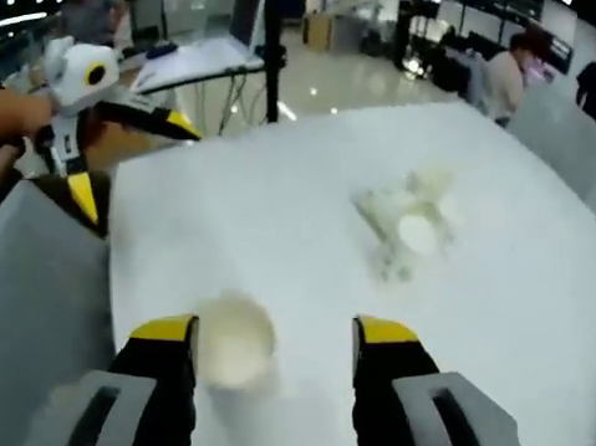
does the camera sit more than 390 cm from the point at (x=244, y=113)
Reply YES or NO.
NO
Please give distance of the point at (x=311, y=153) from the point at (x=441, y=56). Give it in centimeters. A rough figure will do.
about 436 cm
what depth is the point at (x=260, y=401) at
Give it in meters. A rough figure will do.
about 0.21 m
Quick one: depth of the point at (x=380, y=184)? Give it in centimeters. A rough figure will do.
about 44 cm
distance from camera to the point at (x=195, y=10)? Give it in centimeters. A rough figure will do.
about 361 cm
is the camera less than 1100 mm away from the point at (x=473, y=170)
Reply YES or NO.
YES
